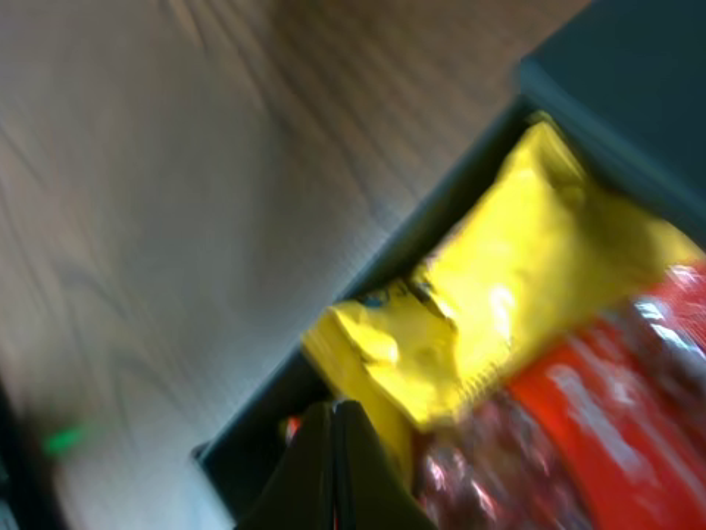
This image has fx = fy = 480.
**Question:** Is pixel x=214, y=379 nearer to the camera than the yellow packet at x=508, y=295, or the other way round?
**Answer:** the yellow packet at x=508, y=295

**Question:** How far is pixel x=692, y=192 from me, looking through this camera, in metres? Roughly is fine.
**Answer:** roughly 0.11 metres

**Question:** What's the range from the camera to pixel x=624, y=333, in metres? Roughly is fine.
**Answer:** roughly 0.14 metres

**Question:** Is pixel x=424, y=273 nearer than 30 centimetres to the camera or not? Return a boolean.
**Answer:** true

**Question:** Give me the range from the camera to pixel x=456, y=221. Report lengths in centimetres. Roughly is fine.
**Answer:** roughly 15 centimetres

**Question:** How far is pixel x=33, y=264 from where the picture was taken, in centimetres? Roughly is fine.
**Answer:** roughly 40 centimetres

